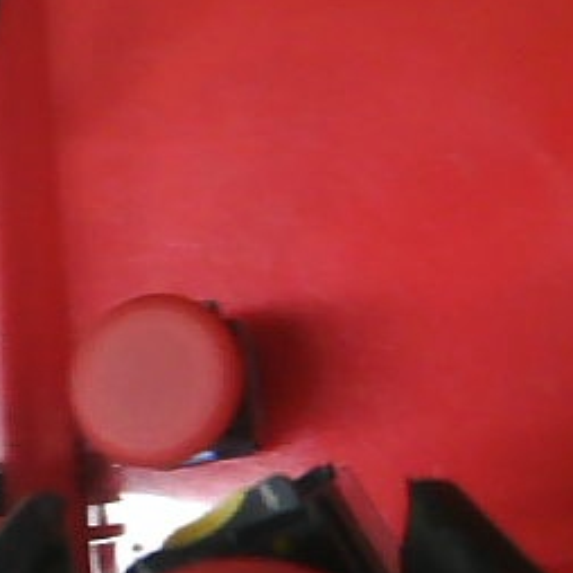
A grasp on the red button at column 159, row 366 requires a jaw opening of about 38 millimetres.
Of the red tray and the red button at column 159, row 366, nearest the camera position is the red button.
